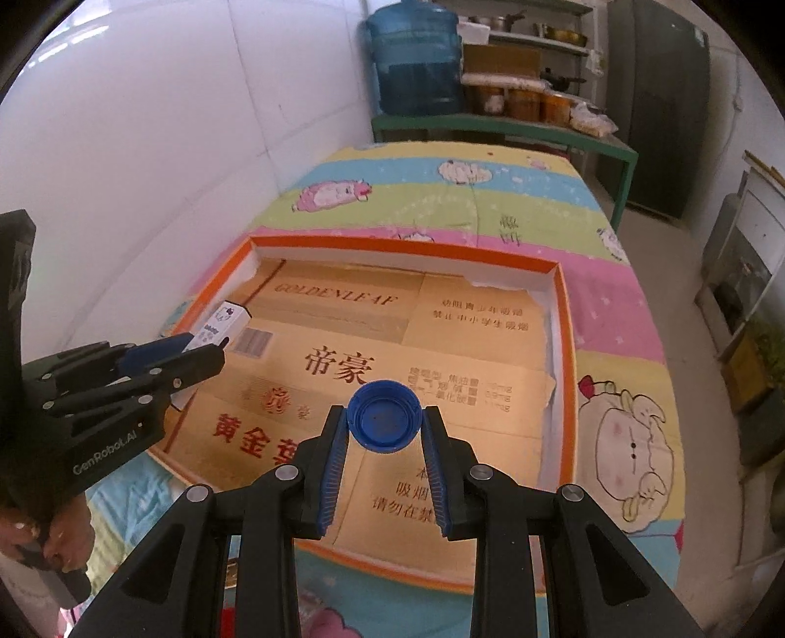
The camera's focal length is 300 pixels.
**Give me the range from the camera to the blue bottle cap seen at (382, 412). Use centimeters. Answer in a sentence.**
Measured from the camera, the blue bottle cap seen at (382, 412) is 12.6 cm away.

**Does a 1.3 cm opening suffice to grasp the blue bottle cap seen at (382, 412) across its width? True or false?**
false

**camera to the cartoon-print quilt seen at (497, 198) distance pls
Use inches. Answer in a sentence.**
Relative to the camera, the cartoon-print quilt seen at (497, 198) sits at a depth of 13.8 in.

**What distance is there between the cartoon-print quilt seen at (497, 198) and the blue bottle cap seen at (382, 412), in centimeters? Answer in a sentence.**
A string stretched from the cartoon-print quilt seen at (497, 198) to the blue bottle cap seen at (382, 412) would measure 34.2 cm.

